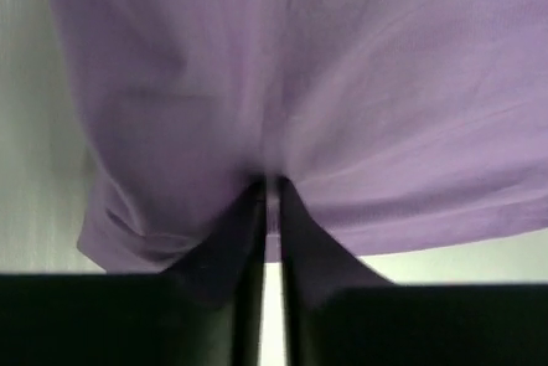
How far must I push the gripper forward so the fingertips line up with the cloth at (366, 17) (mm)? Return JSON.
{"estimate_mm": 32}
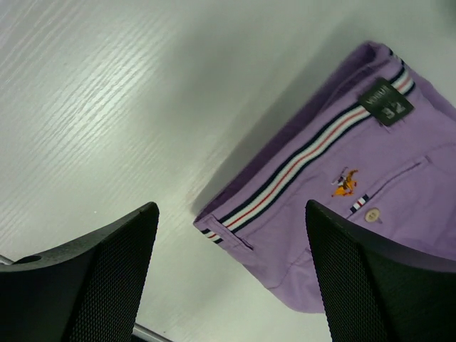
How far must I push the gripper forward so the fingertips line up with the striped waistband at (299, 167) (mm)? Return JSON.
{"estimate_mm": 62}
